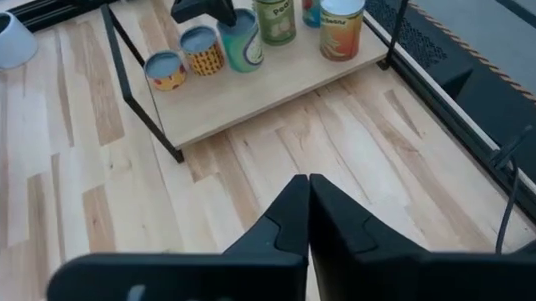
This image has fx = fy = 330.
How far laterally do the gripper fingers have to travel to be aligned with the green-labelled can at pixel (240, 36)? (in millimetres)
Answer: left 69 mm
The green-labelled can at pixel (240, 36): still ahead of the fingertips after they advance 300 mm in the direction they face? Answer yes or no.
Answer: yes
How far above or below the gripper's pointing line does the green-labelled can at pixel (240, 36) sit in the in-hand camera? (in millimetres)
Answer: up 20 mm
